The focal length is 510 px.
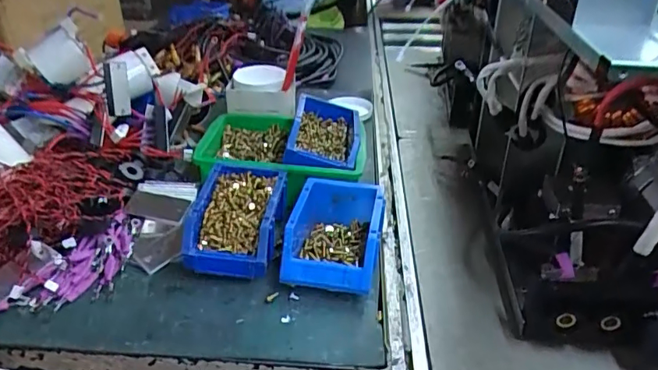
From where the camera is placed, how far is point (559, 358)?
56.5 centimetres

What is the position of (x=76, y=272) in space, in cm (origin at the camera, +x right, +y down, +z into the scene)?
(-30.1, 10.4, 60.7)

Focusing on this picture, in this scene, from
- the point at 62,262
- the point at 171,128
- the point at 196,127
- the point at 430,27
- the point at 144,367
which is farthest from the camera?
the point at 430,27

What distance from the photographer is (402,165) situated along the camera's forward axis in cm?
96.1

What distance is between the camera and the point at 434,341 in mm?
573

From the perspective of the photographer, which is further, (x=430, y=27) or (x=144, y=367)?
(x=430, y=27)

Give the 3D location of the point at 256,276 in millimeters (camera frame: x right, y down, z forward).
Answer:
(-87, 109, 605)

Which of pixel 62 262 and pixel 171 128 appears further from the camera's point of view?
pixel 171 128

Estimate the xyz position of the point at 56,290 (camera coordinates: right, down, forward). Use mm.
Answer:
(-308, 119, 576)

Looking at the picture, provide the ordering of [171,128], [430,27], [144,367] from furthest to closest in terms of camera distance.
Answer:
[430,27] → [171,128] → [144,367]

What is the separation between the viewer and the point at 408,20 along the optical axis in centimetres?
184.4

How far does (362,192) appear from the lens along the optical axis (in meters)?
0.69

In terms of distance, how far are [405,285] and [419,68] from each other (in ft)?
3.30

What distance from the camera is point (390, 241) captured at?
73.6 centimetres

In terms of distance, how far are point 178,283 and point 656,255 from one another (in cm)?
52.8

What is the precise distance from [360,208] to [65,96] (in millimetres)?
513

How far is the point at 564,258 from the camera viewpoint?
0.57 m

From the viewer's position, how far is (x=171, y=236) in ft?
2.17

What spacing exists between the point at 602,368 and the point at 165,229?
1.817 feet

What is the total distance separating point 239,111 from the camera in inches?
35.35

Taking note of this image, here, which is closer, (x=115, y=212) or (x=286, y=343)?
(x=286, y=343)

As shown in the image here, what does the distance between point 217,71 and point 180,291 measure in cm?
60.1

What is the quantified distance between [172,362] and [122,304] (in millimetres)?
109
